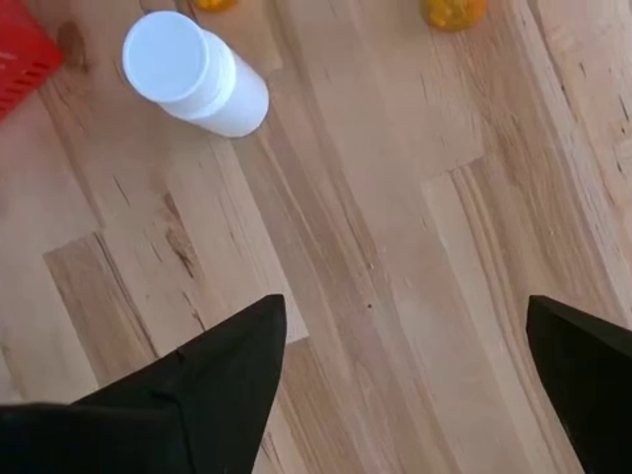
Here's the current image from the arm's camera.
The approach depth from the fingertips to the basket at x=9, y=58 is about 5.2 inches.
To reach the basket at x=9, y=58, the hand has to go left.
